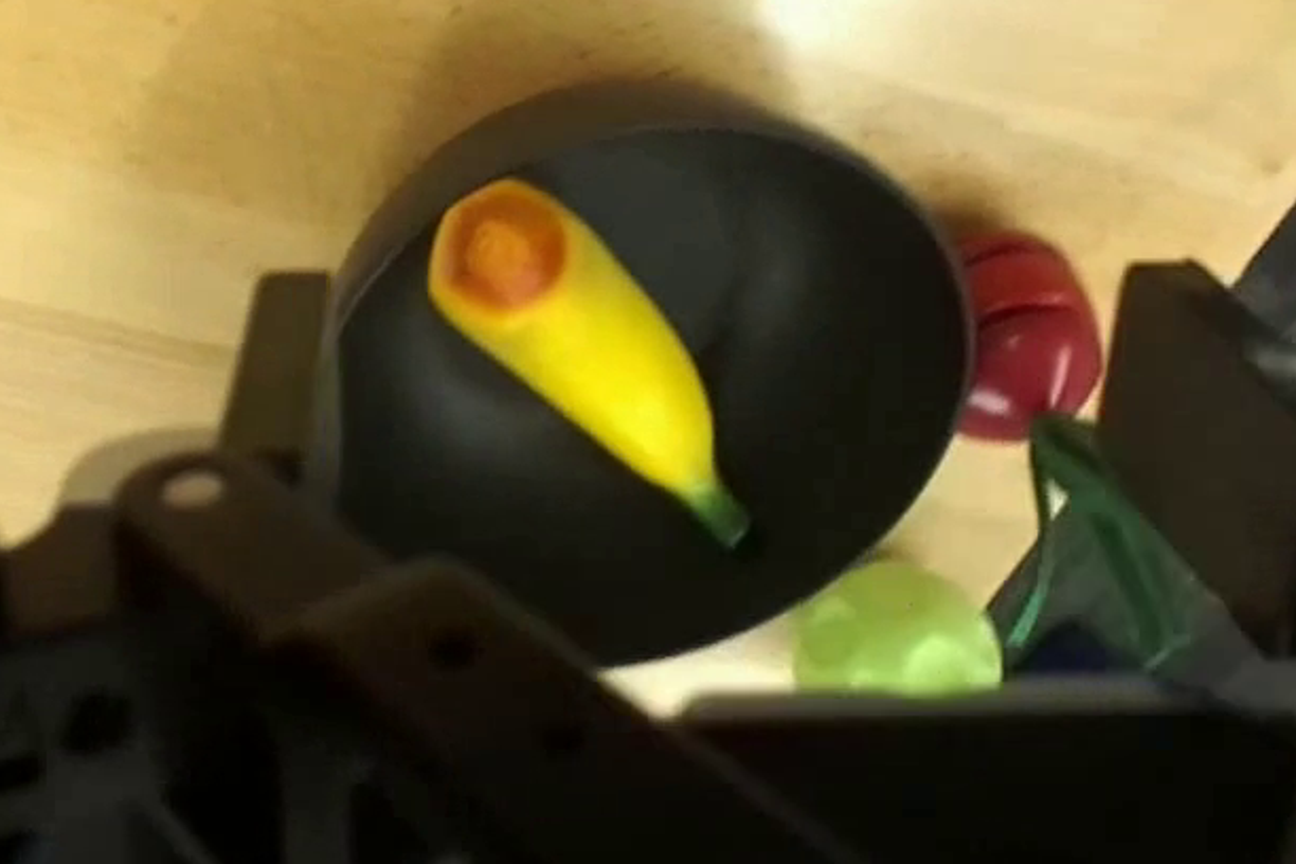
Does the yellow banana fit in 8cm of space side to side? (yes/no)
Yes
Say the depth of the yellow banana. I need it in centimeters. A rough figure will do. Leave out the unit.
36
